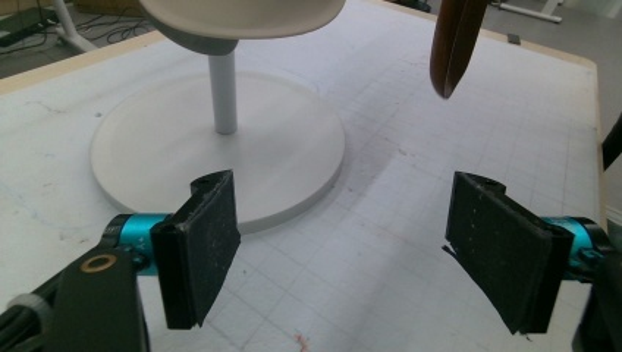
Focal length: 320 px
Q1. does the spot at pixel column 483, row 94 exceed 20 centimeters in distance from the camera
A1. yes

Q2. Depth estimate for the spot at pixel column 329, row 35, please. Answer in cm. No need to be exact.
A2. Roughly 47 centimeters.

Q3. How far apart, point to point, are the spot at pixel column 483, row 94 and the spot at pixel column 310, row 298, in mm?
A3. Estimated: 338 millimeters.

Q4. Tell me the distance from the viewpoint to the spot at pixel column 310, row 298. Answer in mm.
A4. I'd say 191 millimeters.

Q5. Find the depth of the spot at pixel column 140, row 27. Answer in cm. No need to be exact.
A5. Its depth is about 190 centimeters.

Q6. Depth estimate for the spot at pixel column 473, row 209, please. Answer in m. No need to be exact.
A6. The depth is 0.09 meters.

